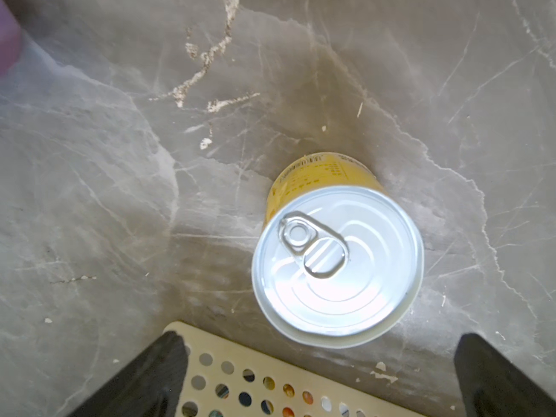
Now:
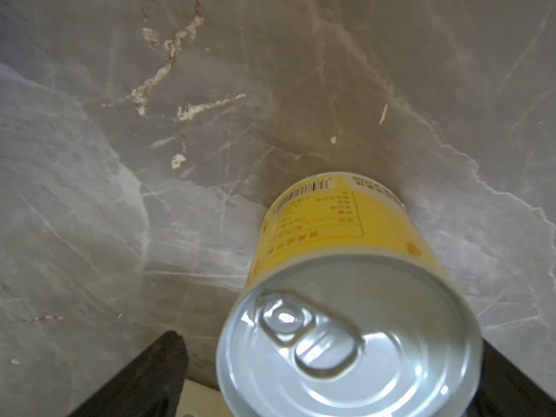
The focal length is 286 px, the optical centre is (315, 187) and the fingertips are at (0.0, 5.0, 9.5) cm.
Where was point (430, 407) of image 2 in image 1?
[392, 304]
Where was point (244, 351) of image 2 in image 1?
[270, 260]
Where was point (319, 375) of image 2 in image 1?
[320, 276]
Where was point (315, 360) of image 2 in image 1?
[317, 266]
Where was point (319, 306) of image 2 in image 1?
[320, 226]
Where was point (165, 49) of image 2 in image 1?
[201, 59]
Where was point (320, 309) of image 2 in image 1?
[321, 228]
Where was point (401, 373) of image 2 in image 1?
[373, 275]
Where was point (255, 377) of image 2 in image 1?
[276, 283]
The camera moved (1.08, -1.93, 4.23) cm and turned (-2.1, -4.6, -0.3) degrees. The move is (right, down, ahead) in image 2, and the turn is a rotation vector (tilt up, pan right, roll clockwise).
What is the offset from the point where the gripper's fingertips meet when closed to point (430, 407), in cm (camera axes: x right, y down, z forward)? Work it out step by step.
Match in image 1: (392, 304)
Lens distortion: small
Without the rotation = (392, 304) rotated by (2.1, 4.6, 0.3) degrees = (415, 295)
Disparity in y = 295 − 407 = -112 px
Pixels from centre = 295 − 187 = 108 px
Depth = (focal length × move down − pixels from centre × move ahead) ÷ disparity = (286 × (-1.93) − 108 × 4.23) ÷ (-112) = (-551.98 − 456.84) ÷ (-112) = -1008.82 ÷ (-112) = 9.0 cm
Right of the camera ≈ 3.6 cm
Down from the camera ≈ 6.5 cm
From the fingertips = (right, down, depth) − fingertips = (3.6, 6.5, 9.0) − (0.0, 5.0, 9.5) = (3.6, 1.5, -0.5) cm
Would the fingertips close on that exact spot? maybe
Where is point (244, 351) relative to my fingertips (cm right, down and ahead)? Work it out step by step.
Match in image 1: (270, 260)
Lens distortion: small
Without the rotation = (270, 260) rotated by (2.1, 4.6, 0.3) degrees = (293, 248)
Disparity in y = 248 − 351 = -103 px
Pixels from centre = 248 − 187 = 61 px
Depth = (focal length × move down − pixels from centre × move ahead) ÷ disparity = (286 × (-1.93) − 61 × 4.23) ÷ (-103) = (-551.98 − 258.03) ÷ (-103) = -810.01 ÷ (-103) = 7.9 cm
Right of the camera ≈ -2.0 cm
Down from the camera ≈ 4.2 cm
From the fingertips = (right, down, depth) − fingertips = (-2.0, 4.2, 7.9) − (0.0, 5.0, 9.5) = (-2.0, -0.8, -1.6) cm
Would the fingertips close on that exact spot? maybe
